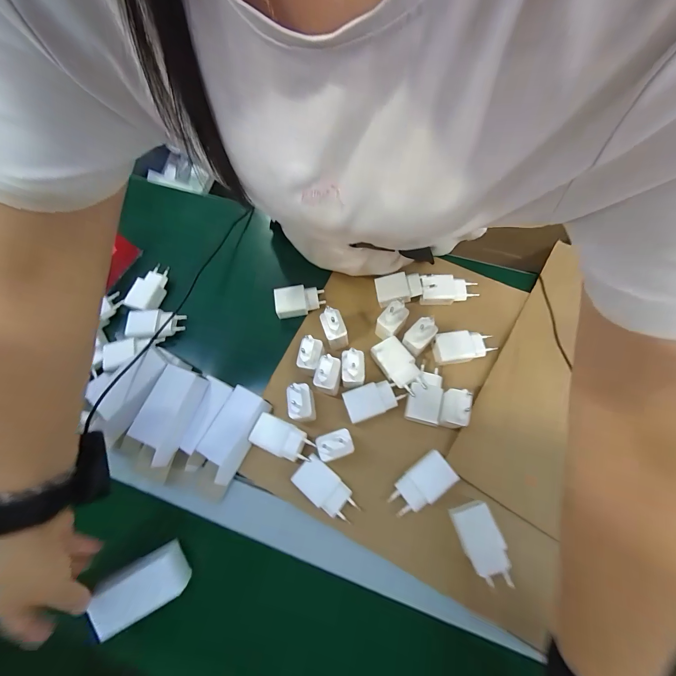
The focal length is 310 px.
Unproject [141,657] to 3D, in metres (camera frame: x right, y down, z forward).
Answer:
(-0.209, 0.340, 0.327)

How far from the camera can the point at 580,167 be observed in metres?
0.136

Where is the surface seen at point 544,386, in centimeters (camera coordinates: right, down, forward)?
(24.6, 5.8, 36.6)

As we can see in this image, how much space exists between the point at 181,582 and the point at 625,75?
511mm

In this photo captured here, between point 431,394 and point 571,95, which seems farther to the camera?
point 431,394

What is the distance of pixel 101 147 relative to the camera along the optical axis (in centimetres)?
19.2

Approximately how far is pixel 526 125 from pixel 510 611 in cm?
40.9

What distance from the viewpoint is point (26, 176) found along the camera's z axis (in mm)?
180

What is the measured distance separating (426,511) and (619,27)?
0.400 meters

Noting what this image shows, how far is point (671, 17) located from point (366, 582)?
479 mm

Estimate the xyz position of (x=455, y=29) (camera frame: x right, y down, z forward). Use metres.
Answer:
(0.049, -0.129, 0.128)

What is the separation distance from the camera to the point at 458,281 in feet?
1.436

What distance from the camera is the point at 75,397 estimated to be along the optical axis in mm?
275

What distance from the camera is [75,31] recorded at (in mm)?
144

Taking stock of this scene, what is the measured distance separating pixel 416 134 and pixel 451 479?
12.98 inches

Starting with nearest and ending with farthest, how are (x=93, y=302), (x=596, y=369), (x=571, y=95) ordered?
(x=571, y=95) → (x=596, y=369) → (x=93, y=302)

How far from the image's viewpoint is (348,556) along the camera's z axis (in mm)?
374

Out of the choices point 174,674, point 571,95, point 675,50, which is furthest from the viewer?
point 174,674

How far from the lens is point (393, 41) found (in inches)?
5.43

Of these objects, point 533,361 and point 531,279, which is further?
point 531,279

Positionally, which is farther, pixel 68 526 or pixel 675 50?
pixel 68 526

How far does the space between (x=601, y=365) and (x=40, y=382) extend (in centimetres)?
40.8

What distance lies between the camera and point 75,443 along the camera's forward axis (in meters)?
0.278
